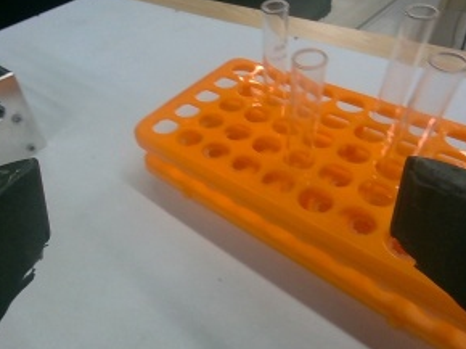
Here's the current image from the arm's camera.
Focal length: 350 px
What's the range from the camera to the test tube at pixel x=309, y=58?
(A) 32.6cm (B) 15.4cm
B
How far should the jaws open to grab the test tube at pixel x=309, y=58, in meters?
0.014m.
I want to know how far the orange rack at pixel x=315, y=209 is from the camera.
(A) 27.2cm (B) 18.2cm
B
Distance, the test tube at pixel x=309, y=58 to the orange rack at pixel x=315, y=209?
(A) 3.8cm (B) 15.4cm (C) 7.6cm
C
